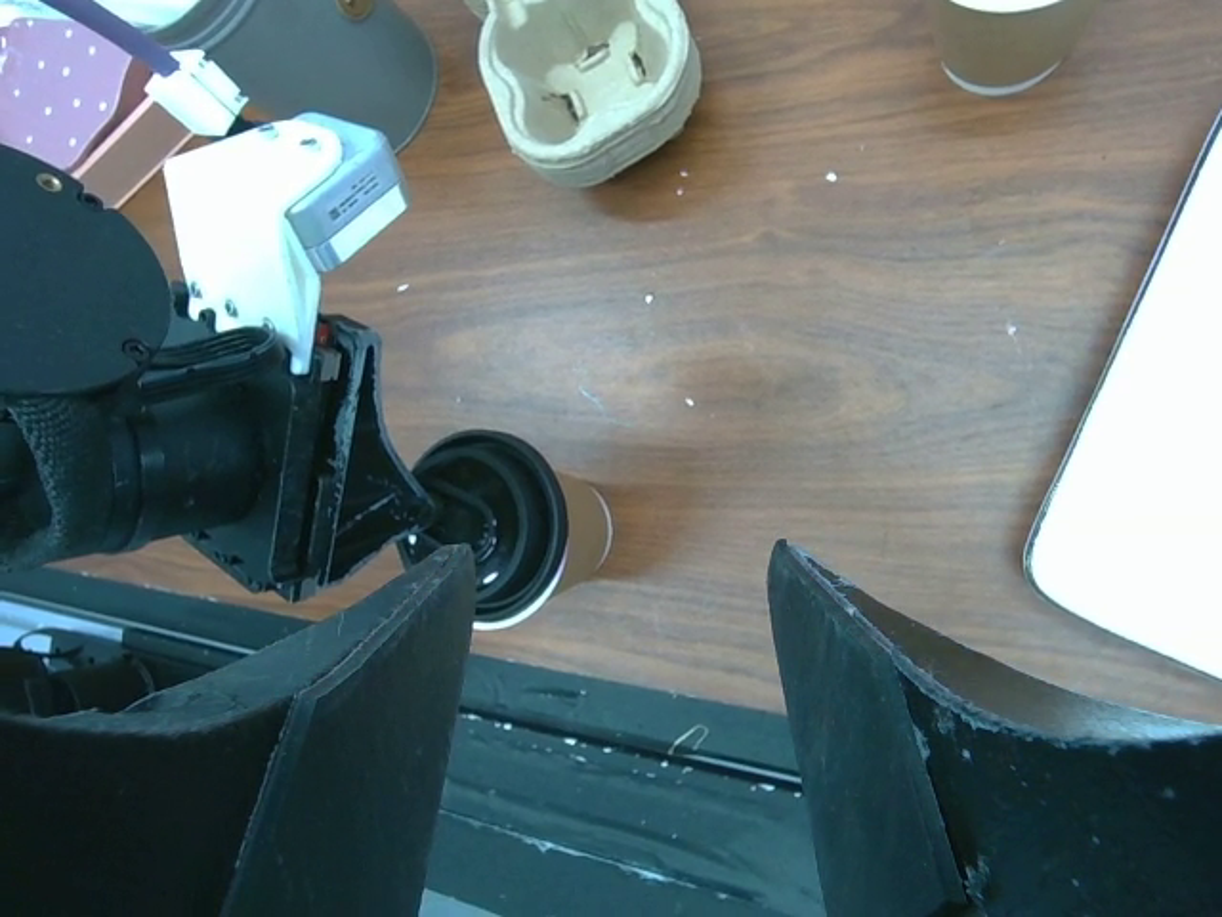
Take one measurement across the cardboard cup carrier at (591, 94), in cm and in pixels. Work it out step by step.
Real span ~ 10.9 cm
Edge pixels: (489, 94), (699, 94)
Apparent span = 699 - 489 = 210 px
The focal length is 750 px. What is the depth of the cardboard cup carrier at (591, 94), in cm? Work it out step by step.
Depth = focal length * real span / apparent span = 750 * 10.9 / 210 = 38.9 cm
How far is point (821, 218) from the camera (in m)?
0.40
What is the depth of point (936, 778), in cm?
7.3
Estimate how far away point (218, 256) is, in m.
0.23
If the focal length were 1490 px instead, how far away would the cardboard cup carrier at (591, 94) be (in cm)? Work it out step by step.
Depth = focal length * real span / apparent span = 1490 * 10.9 / 210 = 77.3 cm
